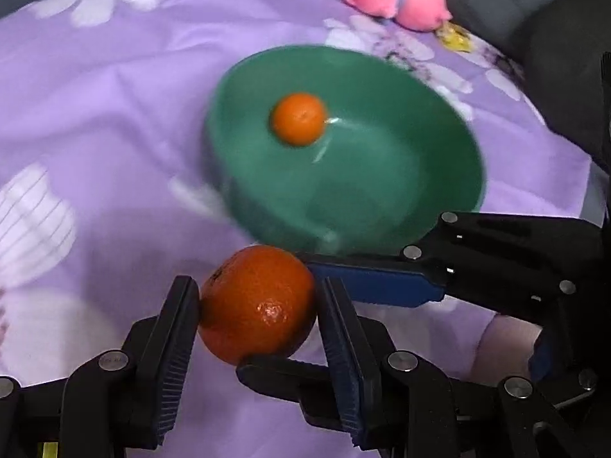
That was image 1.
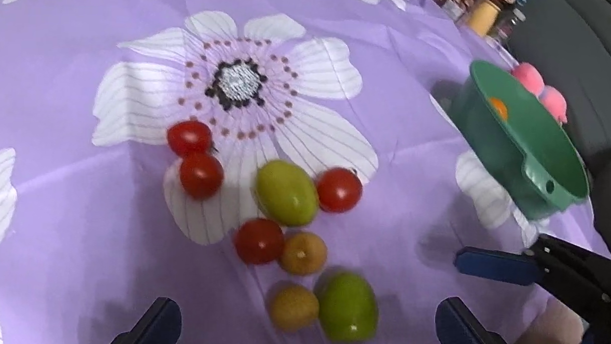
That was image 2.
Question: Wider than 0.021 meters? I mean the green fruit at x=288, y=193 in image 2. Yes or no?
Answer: yes

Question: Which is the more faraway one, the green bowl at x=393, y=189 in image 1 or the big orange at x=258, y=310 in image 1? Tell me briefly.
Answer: The green bowl, by depth.

